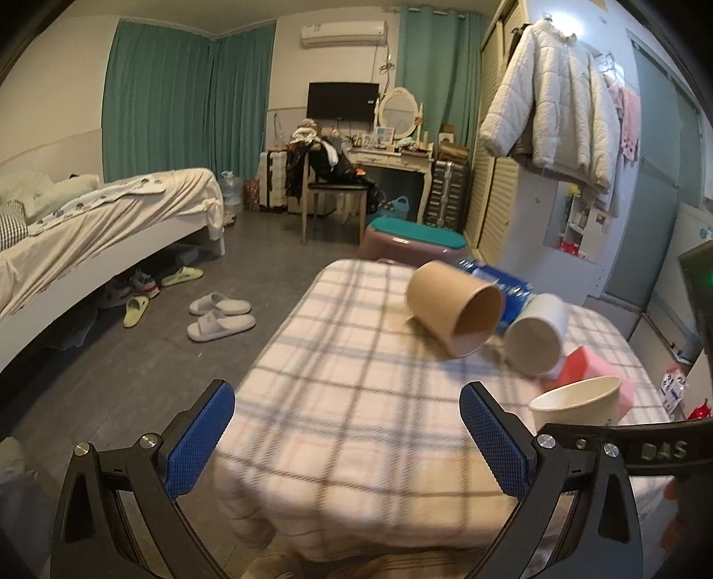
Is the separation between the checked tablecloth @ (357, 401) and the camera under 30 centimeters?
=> yes
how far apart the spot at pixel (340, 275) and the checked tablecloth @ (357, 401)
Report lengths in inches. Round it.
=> Close to 9 inches.
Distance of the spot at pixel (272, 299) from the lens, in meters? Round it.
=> Close to 1.31 meters.
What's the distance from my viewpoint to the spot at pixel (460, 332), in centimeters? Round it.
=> Somewhere near 31 centimeters.
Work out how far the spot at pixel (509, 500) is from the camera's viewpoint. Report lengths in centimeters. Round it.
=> About 14 centimeters.
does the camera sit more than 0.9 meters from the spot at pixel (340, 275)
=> no
